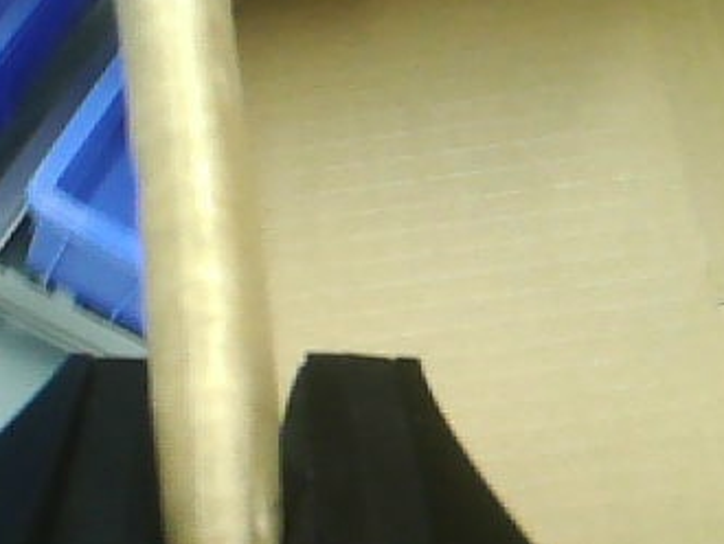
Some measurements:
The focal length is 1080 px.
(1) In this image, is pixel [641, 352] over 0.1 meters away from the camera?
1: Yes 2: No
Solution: 1
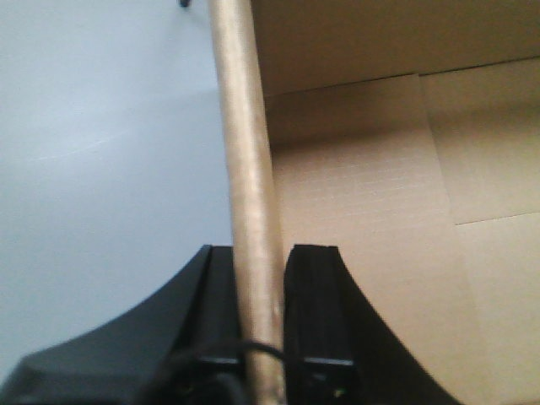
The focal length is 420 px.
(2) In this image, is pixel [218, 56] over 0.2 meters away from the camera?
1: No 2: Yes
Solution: 1
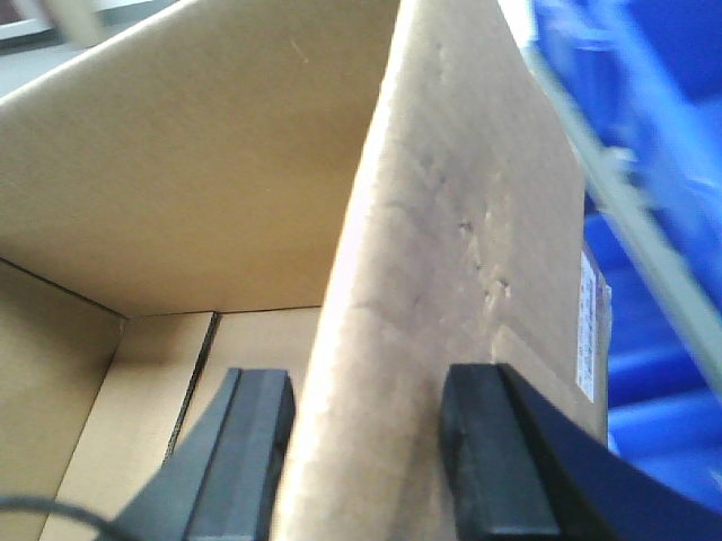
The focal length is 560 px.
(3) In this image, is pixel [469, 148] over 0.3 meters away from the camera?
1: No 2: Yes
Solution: 1
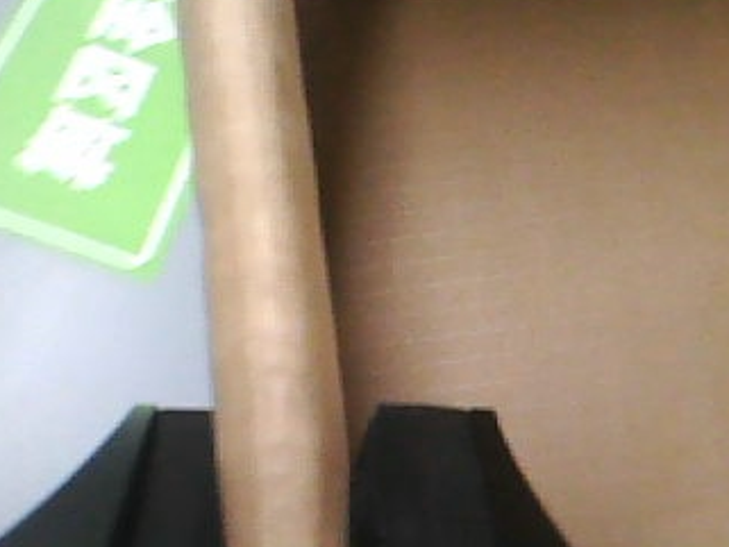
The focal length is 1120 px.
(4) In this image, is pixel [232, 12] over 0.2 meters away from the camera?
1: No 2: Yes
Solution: 1
